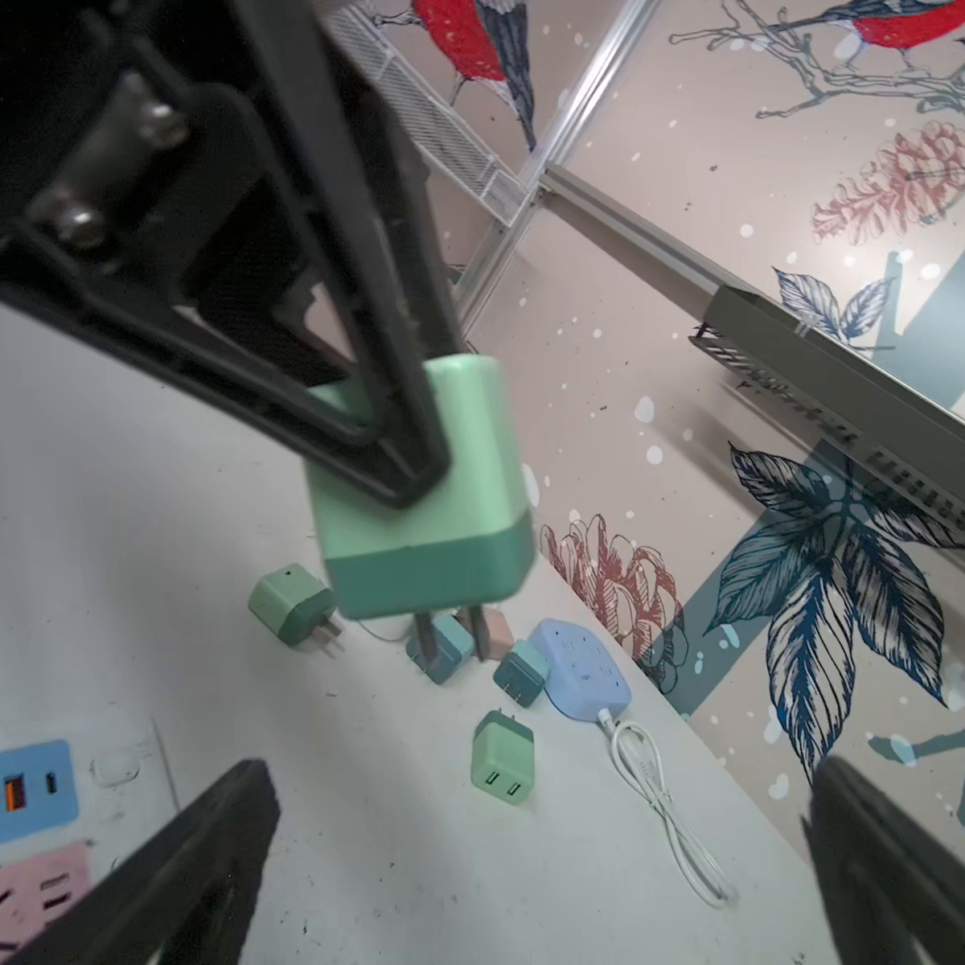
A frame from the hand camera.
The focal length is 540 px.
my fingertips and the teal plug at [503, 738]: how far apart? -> Around 326mm to the teal plug at [503, 738].
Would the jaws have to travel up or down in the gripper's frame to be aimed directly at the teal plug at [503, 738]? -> You'd move down.
